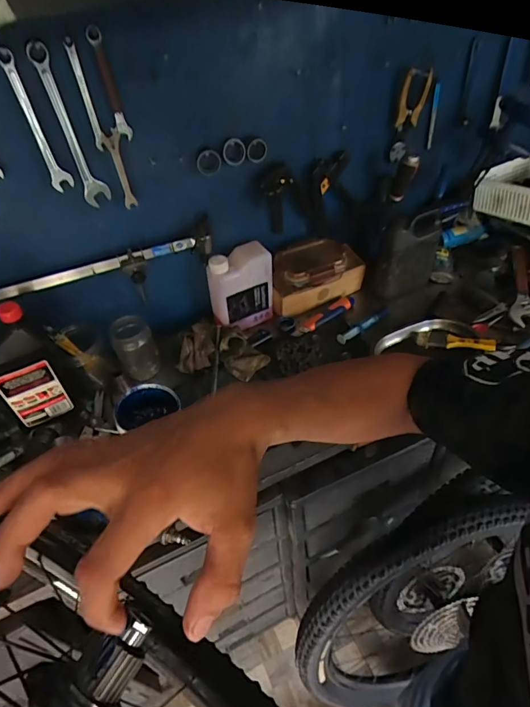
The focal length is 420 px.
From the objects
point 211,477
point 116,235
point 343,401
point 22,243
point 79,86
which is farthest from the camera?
point 116,235

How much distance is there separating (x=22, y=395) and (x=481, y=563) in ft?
3.451

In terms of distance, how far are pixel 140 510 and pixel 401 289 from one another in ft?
2.755

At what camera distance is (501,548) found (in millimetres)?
982

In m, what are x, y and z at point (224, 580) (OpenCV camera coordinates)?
(-0.023, 0.129, 0.238)

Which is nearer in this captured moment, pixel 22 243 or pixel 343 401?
pixel 343 401

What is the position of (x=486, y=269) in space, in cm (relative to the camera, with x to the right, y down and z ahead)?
(50.5, -19.1, 94.7)

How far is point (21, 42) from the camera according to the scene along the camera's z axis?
0.511 meters

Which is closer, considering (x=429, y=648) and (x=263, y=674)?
(x=429, y=648)

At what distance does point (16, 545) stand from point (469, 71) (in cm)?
107.2

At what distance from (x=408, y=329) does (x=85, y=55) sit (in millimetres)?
702

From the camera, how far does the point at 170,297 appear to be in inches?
32.46

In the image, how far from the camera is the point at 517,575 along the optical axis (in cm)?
27.1

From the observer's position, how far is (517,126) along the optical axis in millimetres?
912

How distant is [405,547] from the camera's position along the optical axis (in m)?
0.755

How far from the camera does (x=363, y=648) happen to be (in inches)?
44.80

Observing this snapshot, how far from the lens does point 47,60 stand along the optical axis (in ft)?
1.759

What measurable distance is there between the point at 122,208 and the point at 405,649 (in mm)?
1292

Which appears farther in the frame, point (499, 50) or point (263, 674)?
point (263, 674)

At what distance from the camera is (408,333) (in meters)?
0.848

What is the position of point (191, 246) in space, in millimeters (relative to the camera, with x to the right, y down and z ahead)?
(-136, -197, 764)

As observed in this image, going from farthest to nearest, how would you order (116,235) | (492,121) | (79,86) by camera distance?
(492,121) > (116,235) > (79,86)

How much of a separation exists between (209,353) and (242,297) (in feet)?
0.436
